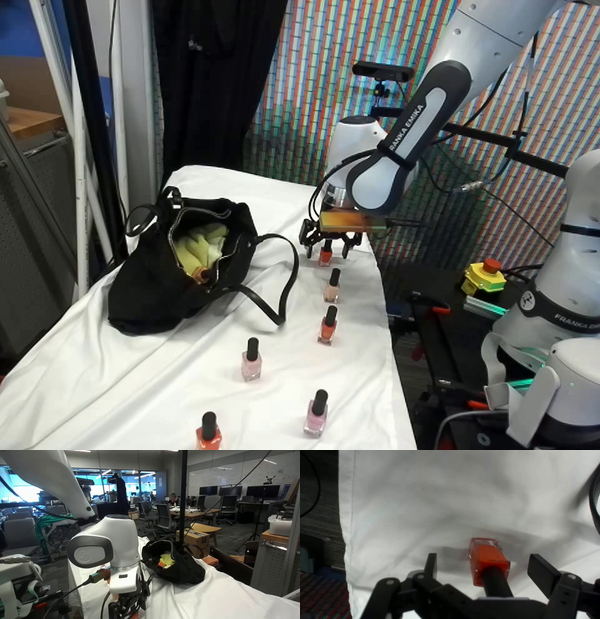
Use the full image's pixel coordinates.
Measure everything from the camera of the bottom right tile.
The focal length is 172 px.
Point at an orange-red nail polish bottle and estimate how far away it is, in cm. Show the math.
Pixel: (491, 553)
Edge pixels: (469, 563), (505, 557)
Size in the image = √((505 − 469)² + (563 − 557)²) = 36 px
True size ≈ 3.2 cm
Depth = focal length × true size ÷ size in the image = 172 × 3.2 ÷ 36 = 15.3 cm
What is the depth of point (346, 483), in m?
0.148
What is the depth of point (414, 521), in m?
0.162
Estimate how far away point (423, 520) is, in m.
0.162
